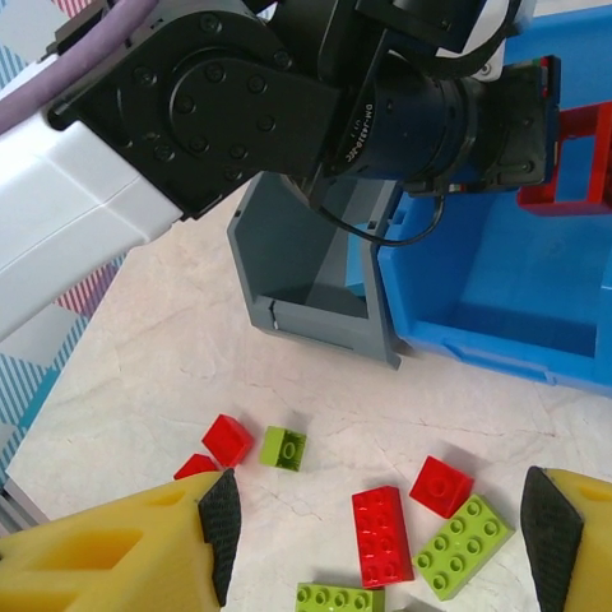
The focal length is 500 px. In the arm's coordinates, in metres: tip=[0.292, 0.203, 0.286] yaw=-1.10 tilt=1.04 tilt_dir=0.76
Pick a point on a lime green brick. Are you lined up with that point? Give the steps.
Lime green brick: at (474, 532)
Going straight down, the gripper lands at: (578, 558)
Gap right in the image ≈ -0.059 m
Gap up in the image ≈ 0.017 m
Image right, in the arm's axes = (cos(yaw), sin(yaw)) = (cos(-1.10), sin(-1.10)) = (0.454, -0.891)
Image up, in the arm's axes = (-sin(yaw), cos(yaw)) = (0.891, 0.454)
Move = gap right × image right + gap up × image up = -0.059 × (0.454, -0.891) + 0.017 × (0.891, 0.454) = (-0.012, 0.060) m
Target = tip + move = (0.292, 0.203) + (-0.012, 0.060) = (0.280, 0.263) m
Distance to move = √((-0.012)² + 0.060²) = 0.061 m
Lined up (within 0.02 m)? 0.061 ≥ 0.02, so no
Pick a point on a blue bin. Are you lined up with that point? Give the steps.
Blue bin: at (514, 292)
Going straight down, the gripper lands at: (578, 558)
Gap right in the image ≈ -0.010 m
Gap up in the image ≈ 0.189 m
Image right, in the arm's axes = (cos(yaw), sin(yaw)) = (cos(-1.10), sin(-1.10)) = (0.454, -0.891)
Image up, in the arm's axes = (-sin(yaw), cos(yaw)) = (0.891, 0.454)
Move = gap right × image right + gap up × image up = -0.010 × (0.454, -0.891) + 0.189 × (0.891, 0.454) = (0.164, 0.095) m
Target = tip + move = (0.292, 0.203) + (0.164, 0.095) = (0.456, 0.298) m
Distance to move = √(0.164² + 0.095²) = 0.190 m
Lined up (within 0.02 m)? 0.190 ≥ 0.02, so no
